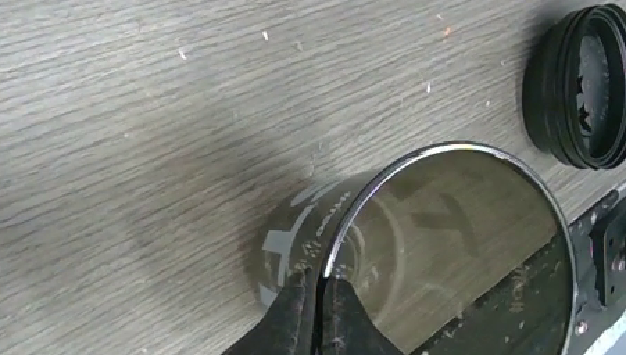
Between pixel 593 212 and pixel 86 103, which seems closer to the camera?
pixel 86 103

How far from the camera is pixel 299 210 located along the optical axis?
0.751ft

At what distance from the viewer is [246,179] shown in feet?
0.744

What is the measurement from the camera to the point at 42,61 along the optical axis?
17.7 cm

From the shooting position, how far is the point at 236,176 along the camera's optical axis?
0.735ft

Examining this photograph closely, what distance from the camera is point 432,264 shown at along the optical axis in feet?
0.642

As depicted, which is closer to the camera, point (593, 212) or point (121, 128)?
point (121, 128)

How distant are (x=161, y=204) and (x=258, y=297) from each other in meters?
0.058

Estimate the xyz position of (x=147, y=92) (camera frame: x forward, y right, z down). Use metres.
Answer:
(0.198, -0.054, -0.027)

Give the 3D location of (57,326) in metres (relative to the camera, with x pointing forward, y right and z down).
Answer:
(0.188, -0.081, 0.047)

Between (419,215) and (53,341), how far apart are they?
0.403ft

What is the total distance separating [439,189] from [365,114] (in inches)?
3.38

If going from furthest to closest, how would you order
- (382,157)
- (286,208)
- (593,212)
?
(593,212), (382,157), (286,208)

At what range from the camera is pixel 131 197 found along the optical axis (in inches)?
7.83

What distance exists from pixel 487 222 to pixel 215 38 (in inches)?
4.37

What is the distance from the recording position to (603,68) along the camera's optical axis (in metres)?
0.363

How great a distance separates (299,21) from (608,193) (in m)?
0.306

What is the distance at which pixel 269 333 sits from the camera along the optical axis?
10.2cm

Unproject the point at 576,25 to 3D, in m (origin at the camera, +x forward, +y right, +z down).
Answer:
(0.325, 0.142, -0.082)

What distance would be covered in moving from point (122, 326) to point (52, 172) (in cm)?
5.8

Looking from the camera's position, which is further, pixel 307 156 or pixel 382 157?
pixel 382 157

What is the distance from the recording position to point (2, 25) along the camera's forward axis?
169 mm

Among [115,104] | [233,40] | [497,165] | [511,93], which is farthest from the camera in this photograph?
[511,93]
